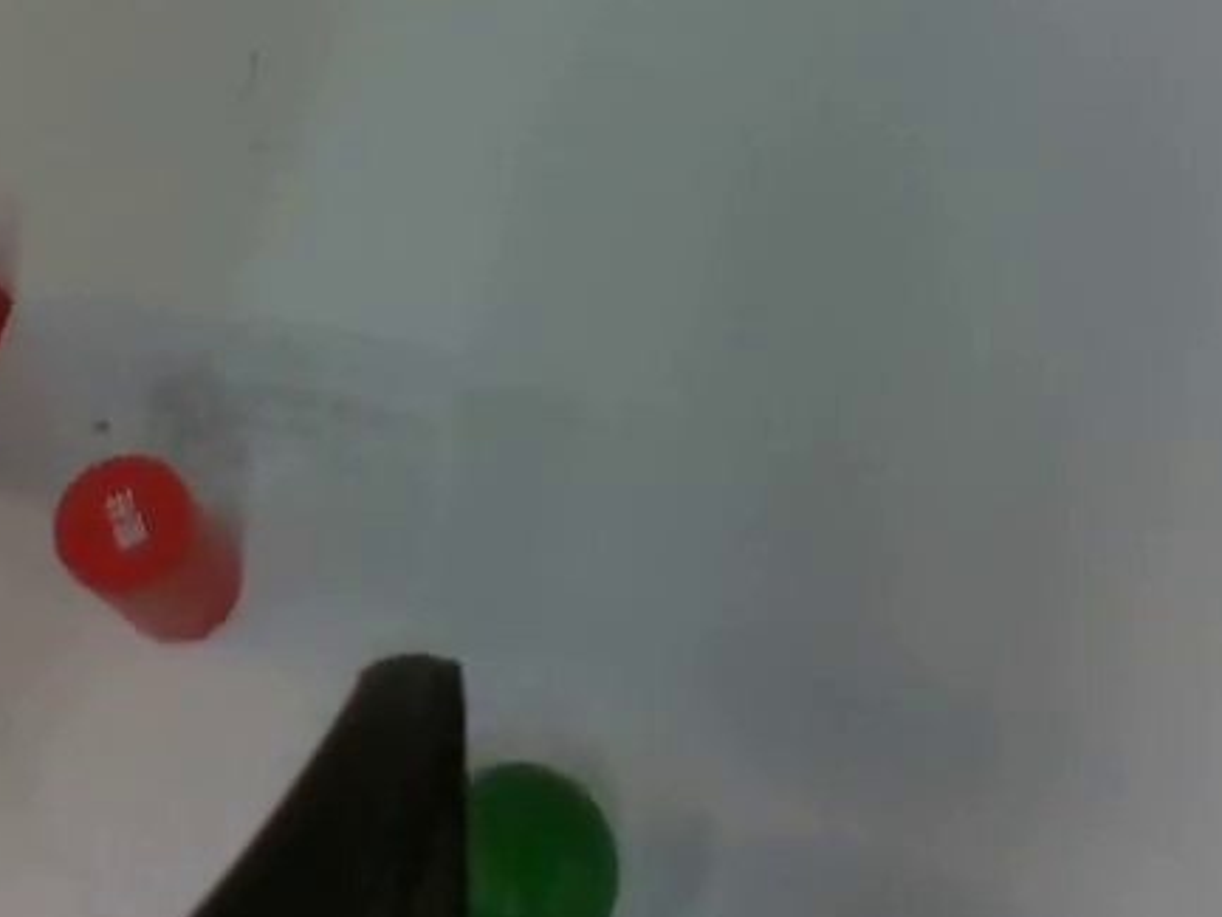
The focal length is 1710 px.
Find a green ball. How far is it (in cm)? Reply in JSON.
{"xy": [537, 836], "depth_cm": 35.7}
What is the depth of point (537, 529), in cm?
42.0
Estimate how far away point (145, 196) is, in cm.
45.6
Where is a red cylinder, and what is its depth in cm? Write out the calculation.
Position in the image: (136, 540)
Endpoints: (102, 596), (196, 503)
Apparent size = √((196 − 102)² + (596 − 503)²) = 132 px
Physical size ≈ 2.7 cm
Depth = focal length × physical size ÷ apparent size = 1710 × 2.7 ÷ 132 = 35.0 cm
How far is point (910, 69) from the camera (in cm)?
47.0
